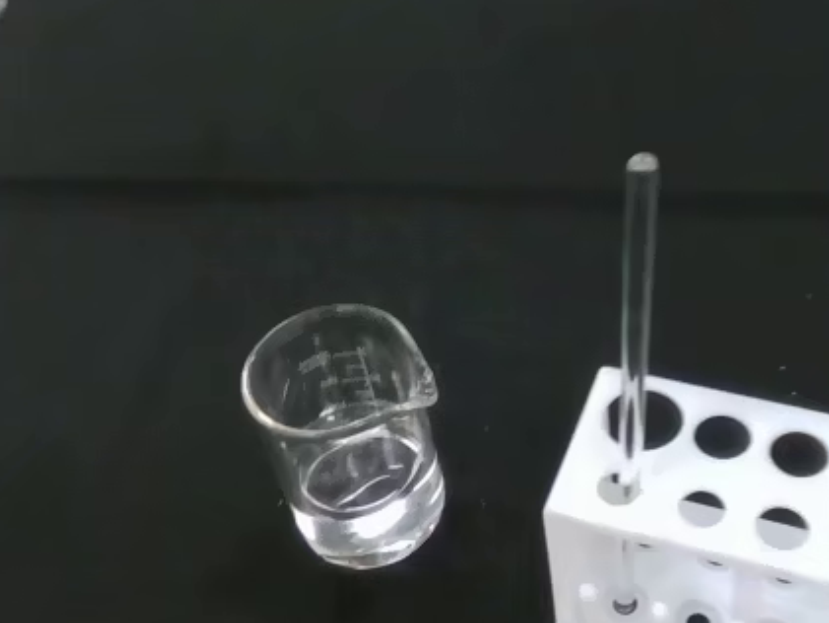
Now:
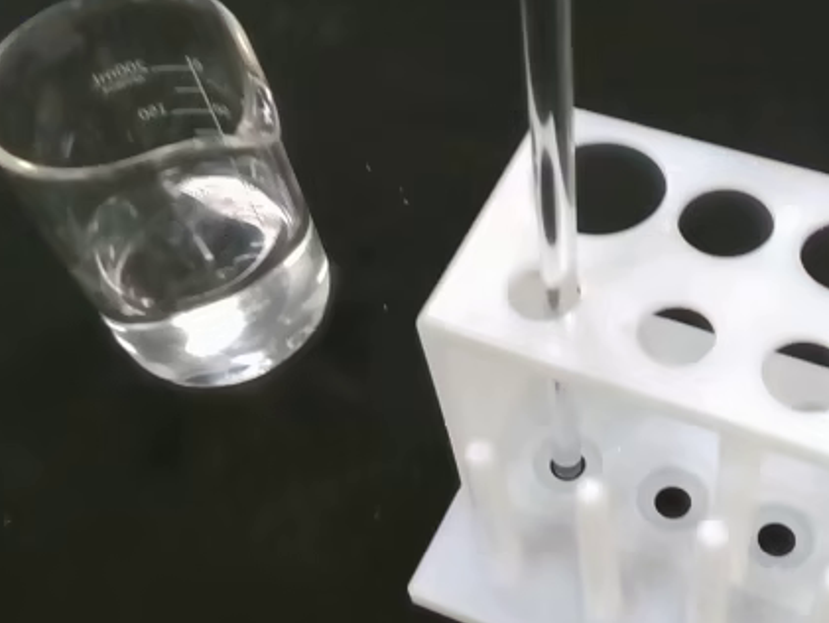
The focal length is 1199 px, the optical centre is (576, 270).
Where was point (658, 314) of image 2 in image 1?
[688, 498]
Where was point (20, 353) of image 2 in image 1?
[233, 556]
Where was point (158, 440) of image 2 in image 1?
[341, 609]
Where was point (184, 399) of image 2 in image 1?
[353, 578]
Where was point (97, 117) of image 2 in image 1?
[298, 390]
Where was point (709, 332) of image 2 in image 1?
[720, 508]
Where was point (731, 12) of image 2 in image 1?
[699, 277]
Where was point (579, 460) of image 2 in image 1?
[633, 600]
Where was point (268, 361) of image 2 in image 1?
[409, 548]
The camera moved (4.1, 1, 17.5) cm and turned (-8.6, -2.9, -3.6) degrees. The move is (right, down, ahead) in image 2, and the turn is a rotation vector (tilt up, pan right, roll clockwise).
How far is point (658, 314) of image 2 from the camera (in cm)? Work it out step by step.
Same point in image 1: (688, 498)
Lens distortion: small
Without the rotation = (688, 498) rotated by (8.6, 2.9, 3.6) degrees = (738, 325)
Disparity in x = 738 - 658 = 80 px
Pixels from centre = 738 - 576 = 162 px
Depth = (focal length * move right - pixels from centre * move ahead) / disparity = (1199 * 4.1 - 162 * 17.5) / 80 = (4915.9 - 2835) / 80 = 2080.9 / 80 = 26.0 cm
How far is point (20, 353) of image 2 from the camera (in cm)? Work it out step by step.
Same point in image 1: (233, 556)
Lens distortion: small
Without the rotation = (233, 556) rotated by (8.6, 2.9, 3.6) degrees = (294, 349)
Disparity in x = 294 - 20 = 274 px
Pixels from centre = 294 - 576 = -282 px
Depth = (focal length * move right - pixels from centre * move ahead) / disparity = (1199 * 4.1 - (-282) * 17.5) / 274 = (4915.9 - (-4935)) / 274 = 9850.9 / 274 = 36.0 cm
